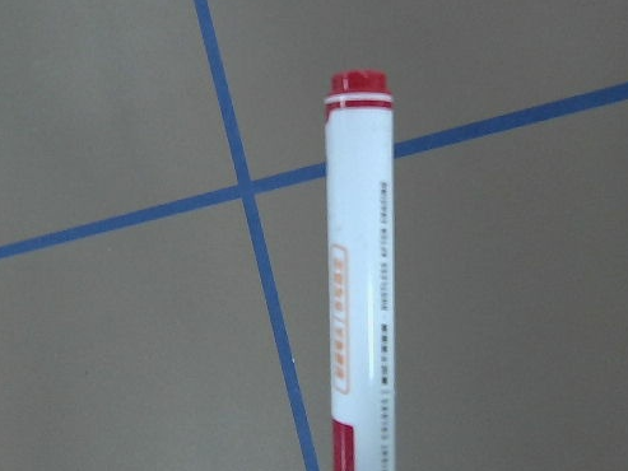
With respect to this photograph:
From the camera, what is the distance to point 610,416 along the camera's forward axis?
0.37 metres

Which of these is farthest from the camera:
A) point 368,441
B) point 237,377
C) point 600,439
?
point 237,377

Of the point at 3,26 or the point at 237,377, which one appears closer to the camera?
the point at 237,377

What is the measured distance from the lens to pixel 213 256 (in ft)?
1.45

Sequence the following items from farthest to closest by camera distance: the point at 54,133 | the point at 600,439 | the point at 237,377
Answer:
1. the point at 54,133
2. the point at 237,377
3. the point at 600,439

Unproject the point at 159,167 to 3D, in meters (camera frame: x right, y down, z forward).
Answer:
(-0.117, -0.052, 0.449)

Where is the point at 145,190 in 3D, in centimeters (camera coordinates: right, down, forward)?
(-12.9, -3.5, 45.5)

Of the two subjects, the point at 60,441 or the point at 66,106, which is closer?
the point at 66,106

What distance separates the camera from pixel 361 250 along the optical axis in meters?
0.12

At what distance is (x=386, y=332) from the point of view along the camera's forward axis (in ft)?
0.41

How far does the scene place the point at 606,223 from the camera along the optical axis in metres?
0.36

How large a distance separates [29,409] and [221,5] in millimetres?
369

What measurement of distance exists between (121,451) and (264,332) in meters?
0.17

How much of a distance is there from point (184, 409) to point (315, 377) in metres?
0.11

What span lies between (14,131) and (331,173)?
446 millimetres

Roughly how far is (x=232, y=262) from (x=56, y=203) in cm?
16.1

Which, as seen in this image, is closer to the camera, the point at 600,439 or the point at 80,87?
the point at 600,439

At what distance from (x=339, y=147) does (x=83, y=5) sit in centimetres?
41.4

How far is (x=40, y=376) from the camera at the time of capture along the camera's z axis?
502 mm

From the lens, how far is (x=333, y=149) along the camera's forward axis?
123mm

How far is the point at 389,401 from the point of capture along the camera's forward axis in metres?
0.13

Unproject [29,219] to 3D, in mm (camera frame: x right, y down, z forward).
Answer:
(-234, -13, 490)

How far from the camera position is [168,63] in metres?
0.44
